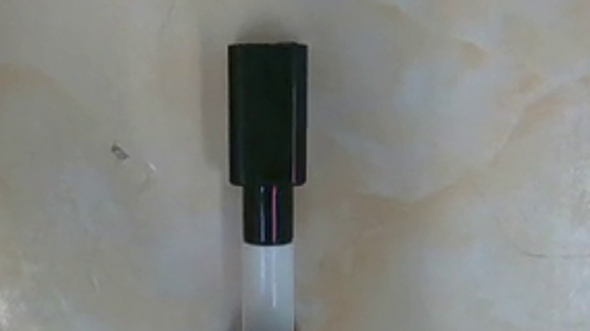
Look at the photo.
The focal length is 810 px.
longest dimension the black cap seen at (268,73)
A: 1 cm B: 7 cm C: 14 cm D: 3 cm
D: 3 cm
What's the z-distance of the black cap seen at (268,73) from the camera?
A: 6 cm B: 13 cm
B: 13 cm
